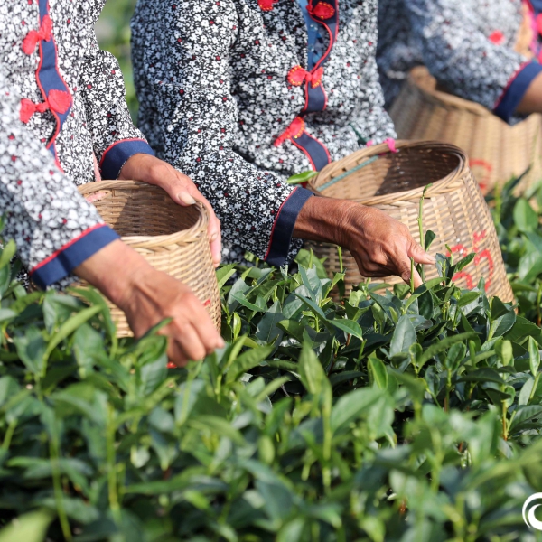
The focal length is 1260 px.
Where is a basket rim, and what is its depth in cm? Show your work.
Pixel: (406, 193)
Edges: (309, 182), (468, 168)
Span in pixels = √((468 - 309)² + (182 - 168)²) = 160 px
Real span ≈ 19.0 cm
Distance from the camera = focal length · real span / span in pixels = 1260 · 19.0 / 160 = 149.6 cm
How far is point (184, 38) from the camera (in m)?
1.502
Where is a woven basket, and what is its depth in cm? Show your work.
Pixel: (402, 204)
Edges: (330, 164), (501, 253)
Span in pixels = √((501 - 330)² + (253 - 164)²) = 193 px
Real span ≈ 23.3 cm
Distance from the camera = focal length · real span / span in pixels = 1260 · 23.3 / 193 = 152.1 cm
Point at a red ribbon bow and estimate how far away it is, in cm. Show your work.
Pixel: (51, 103)
Edges: (19, 113), (70, 98)
Span in pixels = √((70 - 19)² + (113 - 98)²) = 53 px
Real span ≈ 5.8 cm
Distance from the camera = focal length · real span / span in pixels = 1260 · 5.8 / 53 = 137.9 cm
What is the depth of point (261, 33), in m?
1.551
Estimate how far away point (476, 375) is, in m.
1.197
